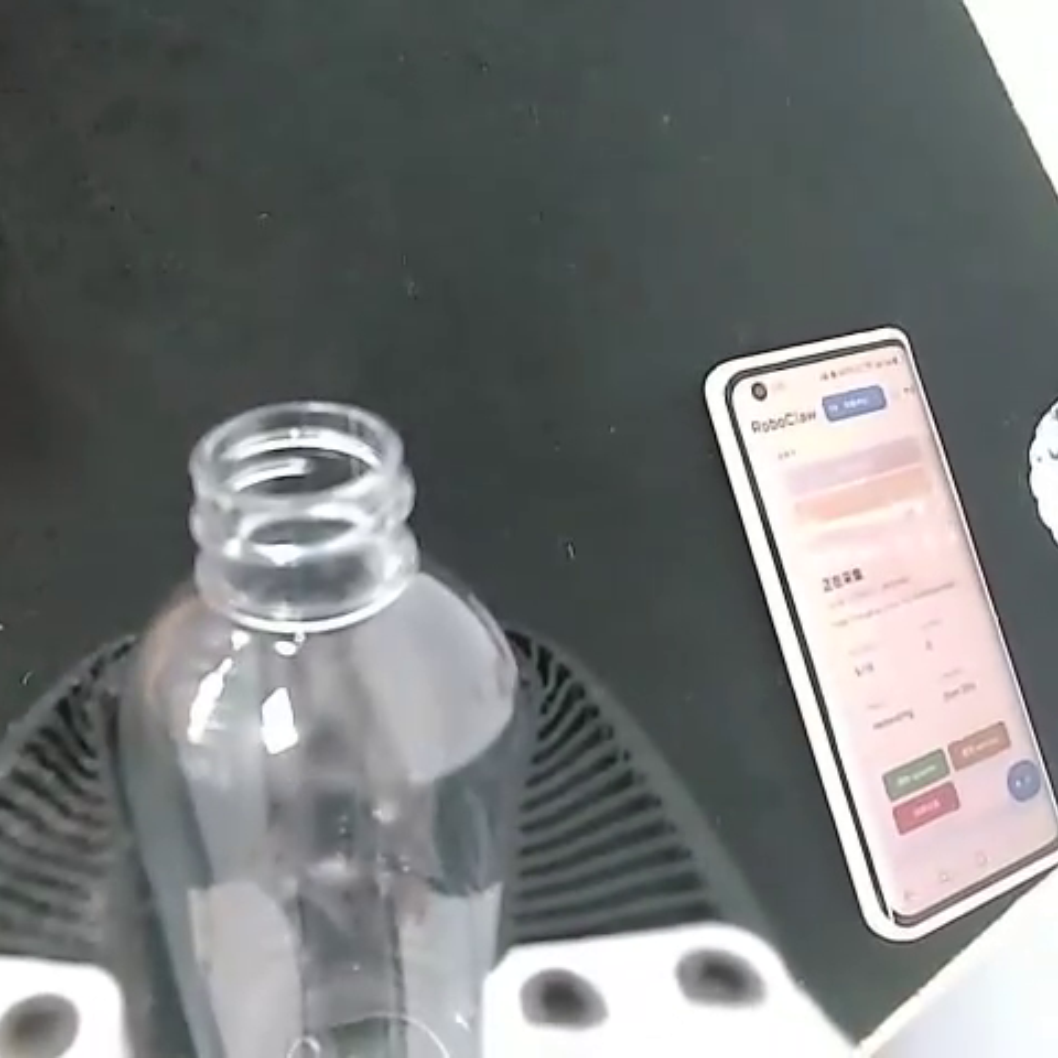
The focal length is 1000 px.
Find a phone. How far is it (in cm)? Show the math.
Position in the image: (884, 640)
Opposite edges: (795, 347), (976, 904)
Apparent size = sqrt((976 - 795)^2 + (904 - 347)^2) = 586 px
True size ≈ 16.0 cm
Depth = focal length * true size / apparent size = 1000 * 16.0 / 586 = 27.3 cm
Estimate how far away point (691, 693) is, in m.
0.26
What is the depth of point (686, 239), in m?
0.28
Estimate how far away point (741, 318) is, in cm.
28.1
